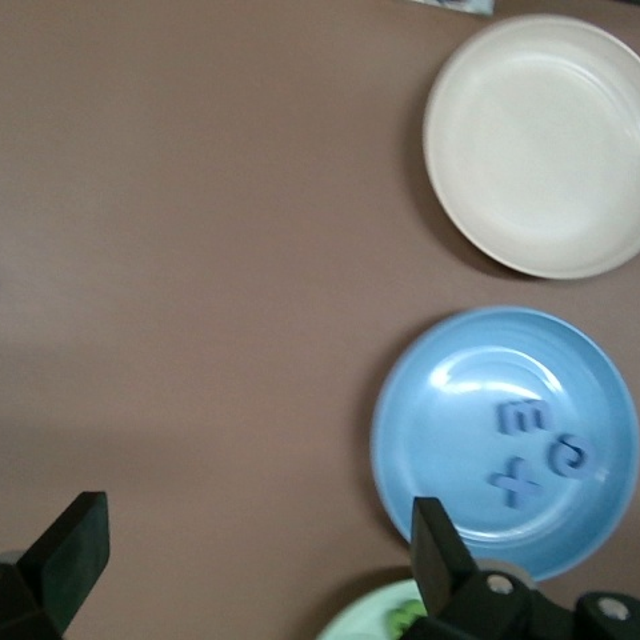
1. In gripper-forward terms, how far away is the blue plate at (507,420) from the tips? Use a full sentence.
The approach depth from the fingertips to the blue plate at (507,420) is about 21.6 centimeters.
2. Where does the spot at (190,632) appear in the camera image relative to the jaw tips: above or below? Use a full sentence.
In the camera image, the spot at (190,632) is below the jaw tips.
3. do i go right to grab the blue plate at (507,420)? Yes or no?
yes
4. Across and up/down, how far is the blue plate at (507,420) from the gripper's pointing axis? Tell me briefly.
Shift 16.8 centimeters right and 2.7 centimeters down.
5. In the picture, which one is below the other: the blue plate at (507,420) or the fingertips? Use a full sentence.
The fingertips appear below the blue plate at (507,420) in the picture.
